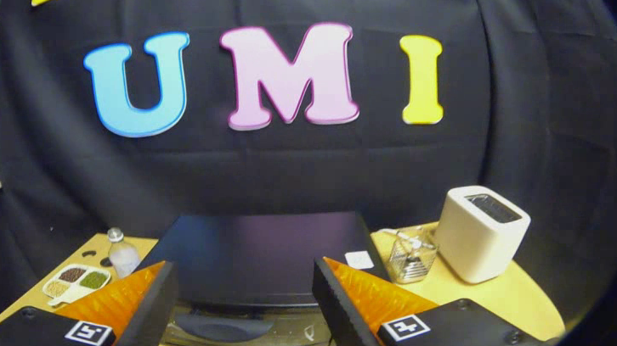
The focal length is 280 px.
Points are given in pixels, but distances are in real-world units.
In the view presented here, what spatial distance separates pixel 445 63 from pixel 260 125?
656 mm

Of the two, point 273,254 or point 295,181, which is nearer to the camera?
point 273,254

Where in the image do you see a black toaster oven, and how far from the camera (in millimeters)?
(257, 257), 352 millimeters

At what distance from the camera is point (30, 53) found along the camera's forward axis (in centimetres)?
45.7

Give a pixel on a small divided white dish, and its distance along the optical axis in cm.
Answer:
(78, 280), 42.0 cm

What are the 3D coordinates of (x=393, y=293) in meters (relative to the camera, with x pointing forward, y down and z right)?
(0.111, 0.062, 0.042)

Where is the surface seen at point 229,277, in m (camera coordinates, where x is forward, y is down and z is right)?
(0.307, 0.148, -0.088)

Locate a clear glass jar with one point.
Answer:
(412, 257)

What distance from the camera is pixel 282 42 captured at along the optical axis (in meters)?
0.662

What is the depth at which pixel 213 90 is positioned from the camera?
0.664 metres

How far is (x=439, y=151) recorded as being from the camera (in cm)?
86.2

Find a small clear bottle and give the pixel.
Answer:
(122, 251)

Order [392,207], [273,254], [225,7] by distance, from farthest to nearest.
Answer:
[392,207] → [225,7] → [273,254]

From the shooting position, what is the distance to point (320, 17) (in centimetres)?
65.9

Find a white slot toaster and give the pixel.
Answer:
[482,231]

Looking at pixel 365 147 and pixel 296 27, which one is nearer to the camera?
pixel 296 27

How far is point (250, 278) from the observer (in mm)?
309

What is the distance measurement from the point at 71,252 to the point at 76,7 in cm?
96.3

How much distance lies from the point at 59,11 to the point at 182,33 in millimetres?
476

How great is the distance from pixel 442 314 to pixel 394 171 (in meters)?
0.795

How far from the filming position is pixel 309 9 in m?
0.646

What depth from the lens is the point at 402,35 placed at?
0.720 meters
